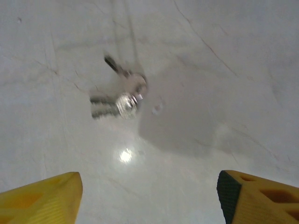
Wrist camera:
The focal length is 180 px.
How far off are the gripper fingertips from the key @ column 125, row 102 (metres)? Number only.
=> 0.063
